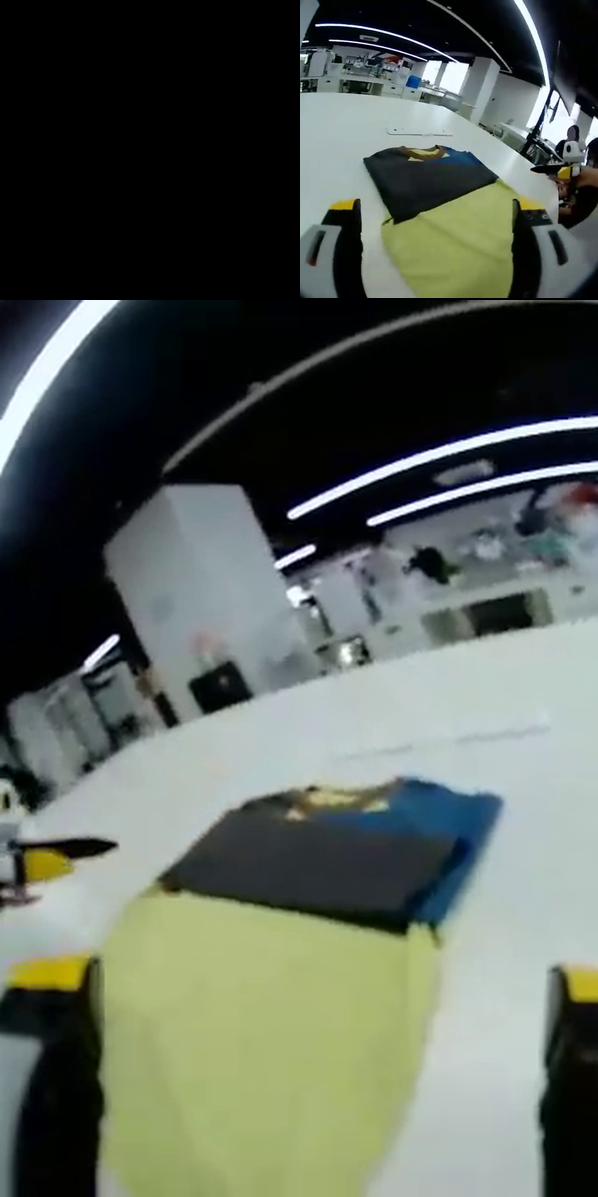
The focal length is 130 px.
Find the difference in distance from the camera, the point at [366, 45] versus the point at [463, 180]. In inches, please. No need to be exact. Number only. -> 139
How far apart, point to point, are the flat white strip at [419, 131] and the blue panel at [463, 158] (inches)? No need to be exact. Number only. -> 8
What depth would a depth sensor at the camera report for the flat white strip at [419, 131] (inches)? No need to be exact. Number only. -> 19
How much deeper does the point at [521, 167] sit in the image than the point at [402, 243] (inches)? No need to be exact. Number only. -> 18
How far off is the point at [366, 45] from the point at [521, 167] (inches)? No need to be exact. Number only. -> 295
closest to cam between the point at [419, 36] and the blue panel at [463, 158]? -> blue panel at [463, 158]
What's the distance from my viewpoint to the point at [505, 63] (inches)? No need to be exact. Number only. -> 142
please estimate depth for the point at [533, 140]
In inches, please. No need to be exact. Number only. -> 34
